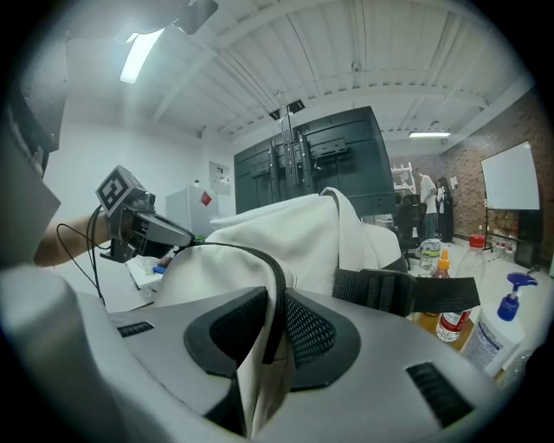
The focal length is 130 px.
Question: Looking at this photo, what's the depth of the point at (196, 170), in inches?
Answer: 79.0 in

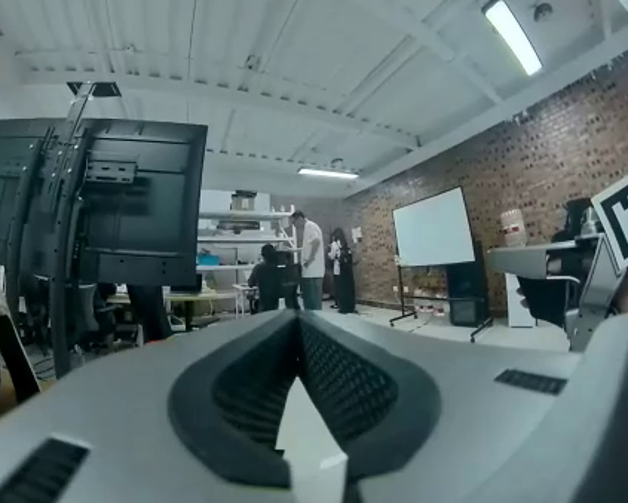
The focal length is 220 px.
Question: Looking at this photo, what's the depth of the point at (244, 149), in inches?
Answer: 134.8 in

